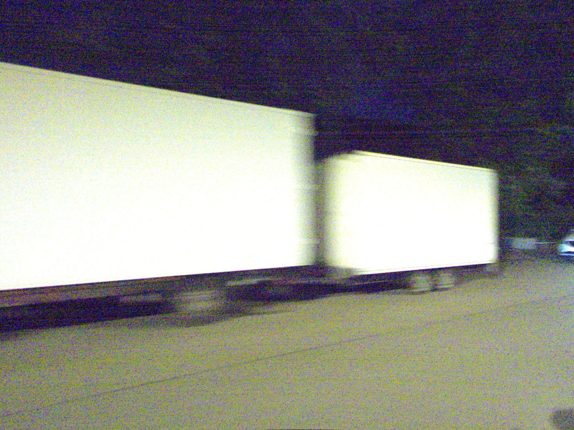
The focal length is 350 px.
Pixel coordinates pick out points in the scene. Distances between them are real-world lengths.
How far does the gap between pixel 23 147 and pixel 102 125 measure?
838mm

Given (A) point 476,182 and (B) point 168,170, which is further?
(A) point 476,182

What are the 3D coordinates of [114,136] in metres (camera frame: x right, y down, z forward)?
(-2.15, -0.94, 4.54)

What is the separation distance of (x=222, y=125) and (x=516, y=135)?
13337 millimetres

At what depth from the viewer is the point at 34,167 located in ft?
13.7

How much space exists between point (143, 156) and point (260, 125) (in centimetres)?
175

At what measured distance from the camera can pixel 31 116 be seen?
4.19 meters

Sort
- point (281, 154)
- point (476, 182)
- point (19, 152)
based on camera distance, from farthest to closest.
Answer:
point (476, 182) > point (281, 154) > point (19, 152)

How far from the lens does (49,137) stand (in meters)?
4.27

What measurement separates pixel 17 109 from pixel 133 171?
1.32m

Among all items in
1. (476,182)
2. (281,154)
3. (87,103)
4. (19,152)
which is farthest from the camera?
(476,182)

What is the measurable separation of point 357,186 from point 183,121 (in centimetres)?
316

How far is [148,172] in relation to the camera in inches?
187

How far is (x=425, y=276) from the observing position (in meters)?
7.46

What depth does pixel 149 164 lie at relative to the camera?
4.75 metres

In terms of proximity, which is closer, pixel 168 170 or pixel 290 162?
pixel 168 170

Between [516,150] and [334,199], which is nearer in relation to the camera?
[334,199]

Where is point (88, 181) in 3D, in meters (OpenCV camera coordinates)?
(-2.41, -0.39, 4.41)

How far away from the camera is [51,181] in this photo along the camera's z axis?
426 cm

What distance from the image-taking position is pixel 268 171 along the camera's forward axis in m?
5.54

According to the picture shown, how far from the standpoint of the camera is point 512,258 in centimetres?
1254

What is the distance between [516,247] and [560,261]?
273 centimetres

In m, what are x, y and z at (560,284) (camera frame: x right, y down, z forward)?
(6.48, 1.59, 8.05)
